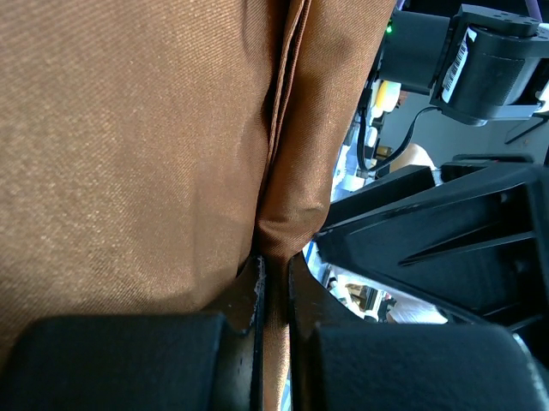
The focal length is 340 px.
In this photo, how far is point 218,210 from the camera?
0.360 ft

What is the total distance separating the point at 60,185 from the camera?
0.206 ft

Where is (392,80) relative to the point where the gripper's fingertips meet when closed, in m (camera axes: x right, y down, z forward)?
(0.114, -0.145, 0.182)

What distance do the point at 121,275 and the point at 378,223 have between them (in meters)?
0.097

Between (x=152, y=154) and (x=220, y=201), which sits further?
(x=220, y=201)

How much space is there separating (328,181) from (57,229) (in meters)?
0.091

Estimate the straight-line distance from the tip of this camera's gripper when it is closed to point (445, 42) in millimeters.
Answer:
263

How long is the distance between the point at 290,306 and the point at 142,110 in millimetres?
58

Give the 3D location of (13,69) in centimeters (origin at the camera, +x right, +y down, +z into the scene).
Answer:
(-4.2, -2.2, 5.3)

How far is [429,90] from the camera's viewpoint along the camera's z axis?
0.328 m

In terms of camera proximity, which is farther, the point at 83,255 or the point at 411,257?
the point at 411,257

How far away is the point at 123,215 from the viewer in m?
0.076

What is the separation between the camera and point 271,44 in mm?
114

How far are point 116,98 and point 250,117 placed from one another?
53mm

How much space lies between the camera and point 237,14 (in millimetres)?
91

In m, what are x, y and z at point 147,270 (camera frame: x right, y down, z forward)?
(-0.033, 0.016, 0.084)

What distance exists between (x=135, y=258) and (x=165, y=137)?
0.100 feet

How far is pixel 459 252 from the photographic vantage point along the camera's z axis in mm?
137

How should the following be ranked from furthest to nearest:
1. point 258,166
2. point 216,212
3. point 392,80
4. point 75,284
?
point 392,80
point 258,166
point 216,212
point 75,284

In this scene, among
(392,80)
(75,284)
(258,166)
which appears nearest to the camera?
(75,284)

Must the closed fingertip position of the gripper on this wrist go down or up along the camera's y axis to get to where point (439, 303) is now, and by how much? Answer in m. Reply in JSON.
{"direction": "down", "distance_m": 0.022}

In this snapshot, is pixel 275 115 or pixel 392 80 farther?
pixel 392 80

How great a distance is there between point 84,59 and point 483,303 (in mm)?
161

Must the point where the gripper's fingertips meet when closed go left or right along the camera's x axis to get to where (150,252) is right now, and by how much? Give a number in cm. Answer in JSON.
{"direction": "left", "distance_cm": 3.1}

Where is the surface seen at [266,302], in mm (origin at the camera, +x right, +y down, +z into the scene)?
(-3, 24, 85)

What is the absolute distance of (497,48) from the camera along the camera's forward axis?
0.261m

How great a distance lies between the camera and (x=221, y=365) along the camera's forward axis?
0.111ft
